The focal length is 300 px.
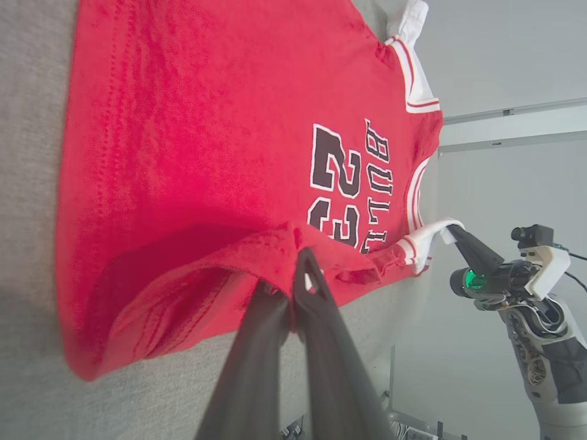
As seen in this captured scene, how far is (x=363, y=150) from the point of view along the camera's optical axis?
0.891ft

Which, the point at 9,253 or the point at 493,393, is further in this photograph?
the point at 493,393

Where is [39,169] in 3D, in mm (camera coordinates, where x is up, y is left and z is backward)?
(16, 78, -91)

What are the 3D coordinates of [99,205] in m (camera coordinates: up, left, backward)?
(0.005, 0.067, -0.105)

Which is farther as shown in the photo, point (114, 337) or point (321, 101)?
point (321, 101)

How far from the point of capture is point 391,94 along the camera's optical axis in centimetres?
32.1

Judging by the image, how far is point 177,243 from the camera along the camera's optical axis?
0.421ft

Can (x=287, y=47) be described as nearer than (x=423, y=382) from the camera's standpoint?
Yes

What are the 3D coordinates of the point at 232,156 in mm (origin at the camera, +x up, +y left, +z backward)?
(31, 30, -150)

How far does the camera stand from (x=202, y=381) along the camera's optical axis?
15.9cm

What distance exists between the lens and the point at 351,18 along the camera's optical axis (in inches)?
9.45

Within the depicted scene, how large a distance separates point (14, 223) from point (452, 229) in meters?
0.418

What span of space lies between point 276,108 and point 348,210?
0.364ft

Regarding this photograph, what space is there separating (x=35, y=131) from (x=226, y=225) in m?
0.081

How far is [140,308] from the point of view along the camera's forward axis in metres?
0.110

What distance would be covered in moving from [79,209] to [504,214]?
1342 millimetres

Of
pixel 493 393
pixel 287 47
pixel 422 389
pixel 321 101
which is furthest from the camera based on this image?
pixel 422 389

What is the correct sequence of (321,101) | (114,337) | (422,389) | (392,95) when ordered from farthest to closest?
(422,389)
(392,95)
(321,101)
(114,337)

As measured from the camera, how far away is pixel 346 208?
25.0 centimetres

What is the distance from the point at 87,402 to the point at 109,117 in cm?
10.6

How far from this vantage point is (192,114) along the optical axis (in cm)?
13.0

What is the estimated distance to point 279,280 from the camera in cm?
8.6

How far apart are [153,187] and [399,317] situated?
0.407 m
